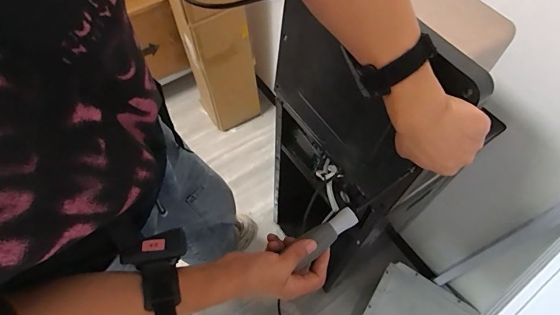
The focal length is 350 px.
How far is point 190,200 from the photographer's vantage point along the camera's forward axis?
734mm

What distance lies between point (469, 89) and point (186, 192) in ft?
1.72

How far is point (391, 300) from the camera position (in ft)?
3.55

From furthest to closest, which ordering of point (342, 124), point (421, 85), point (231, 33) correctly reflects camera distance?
point (231, 33) → point (342, 124) → point (421, 85)

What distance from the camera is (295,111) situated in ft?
2.25

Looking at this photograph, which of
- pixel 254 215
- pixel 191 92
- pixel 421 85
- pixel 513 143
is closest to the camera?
pixel 421 85

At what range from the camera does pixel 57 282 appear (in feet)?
1.18

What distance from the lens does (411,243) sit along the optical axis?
116.9 cm

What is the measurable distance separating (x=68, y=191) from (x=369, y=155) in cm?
41.1

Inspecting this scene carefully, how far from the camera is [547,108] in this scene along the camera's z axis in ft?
2.05

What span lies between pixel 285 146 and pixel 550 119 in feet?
1.69

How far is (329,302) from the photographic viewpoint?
4.084 ft

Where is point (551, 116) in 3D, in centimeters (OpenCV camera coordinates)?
(47.9, -7.3, 62.5)

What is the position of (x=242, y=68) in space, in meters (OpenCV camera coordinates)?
(-0.135, -0.322, 1.291)

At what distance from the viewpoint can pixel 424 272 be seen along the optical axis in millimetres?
1166

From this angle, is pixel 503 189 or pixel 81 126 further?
pixel 503 189

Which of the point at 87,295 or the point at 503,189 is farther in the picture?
the point at 503,189

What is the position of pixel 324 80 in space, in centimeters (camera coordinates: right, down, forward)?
(7.2, -12.4, 57.3)

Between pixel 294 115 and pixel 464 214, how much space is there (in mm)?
536

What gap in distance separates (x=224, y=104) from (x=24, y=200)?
3.785 ft

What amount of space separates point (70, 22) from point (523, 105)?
71.8 centimetres

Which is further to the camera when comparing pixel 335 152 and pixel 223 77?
pixel 223 77

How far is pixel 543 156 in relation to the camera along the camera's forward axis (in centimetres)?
66.3
